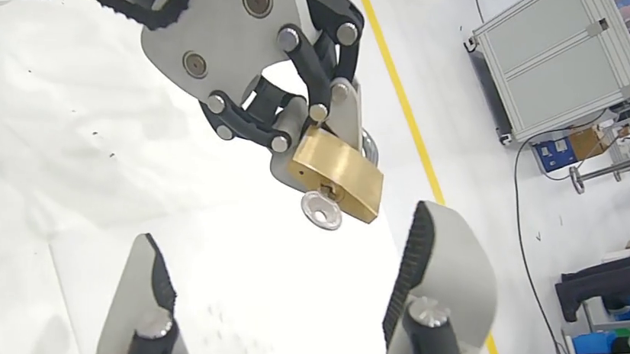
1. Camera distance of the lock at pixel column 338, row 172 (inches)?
Its depth is about 6.2 in.
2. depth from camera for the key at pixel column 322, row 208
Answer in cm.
Depth: 15.5 cm.
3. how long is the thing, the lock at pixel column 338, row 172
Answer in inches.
Around 1.7 in, longest side.
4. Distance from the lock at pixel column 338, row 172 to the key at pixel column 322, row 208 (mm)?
I get 17 mm.
